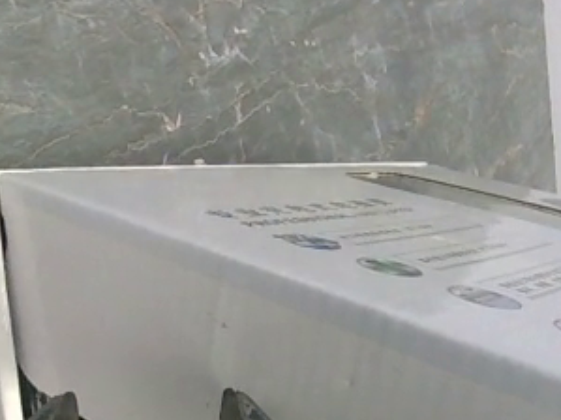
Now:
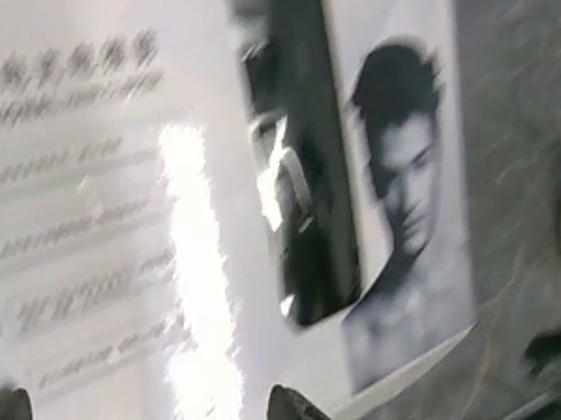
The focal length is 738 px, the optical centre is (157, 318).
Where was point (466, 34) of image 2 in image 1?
hidden
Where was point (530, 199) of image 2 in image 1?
hidden
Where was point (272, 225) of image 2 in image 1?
out of view
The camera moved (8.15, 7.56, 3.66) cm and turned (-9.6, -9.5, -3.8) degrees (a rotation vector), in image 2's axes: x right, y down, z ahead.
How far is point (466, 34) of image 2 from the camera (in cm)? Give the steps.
In image 1: hidden, so can't triangulate
Depth by eye ≈ 41.3 cm
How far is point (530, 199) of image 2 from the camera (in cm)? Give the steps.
In image 1: hidden, so can't triangulate
Depth by eye ≈ 47.9 cm
